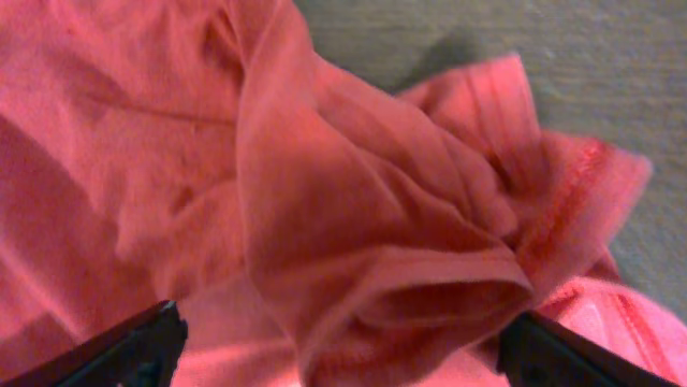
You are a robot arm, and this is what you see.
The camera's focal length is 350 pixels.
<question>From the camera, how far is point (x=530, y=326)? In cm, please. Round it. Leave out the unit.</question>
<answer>8</answer>
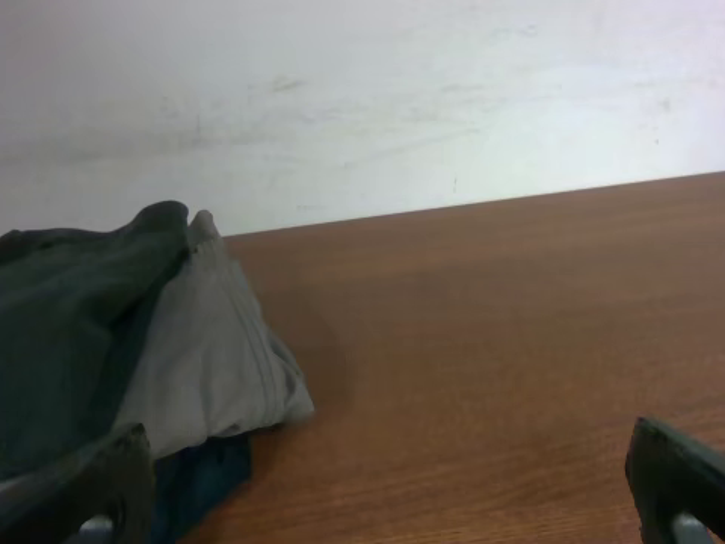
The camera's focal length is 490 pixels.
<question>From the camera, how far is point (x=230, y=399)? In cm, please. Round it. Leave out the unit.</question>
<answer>27</answer>
